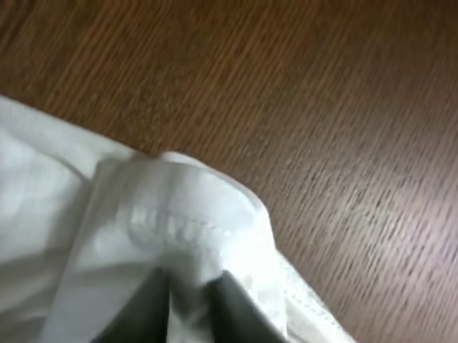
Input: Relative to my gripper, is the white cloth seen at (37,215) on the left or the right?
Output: Left
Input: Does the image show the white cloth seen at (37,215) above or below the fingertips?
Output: Above
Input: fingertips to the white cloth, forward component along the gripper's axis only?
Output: Approx. 2.5 centimeters
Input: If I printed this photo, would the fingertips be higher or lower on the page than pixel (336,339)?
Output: Higher
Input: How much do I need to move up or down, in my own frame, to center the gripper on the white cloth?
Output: Up by 0.8 centimeters
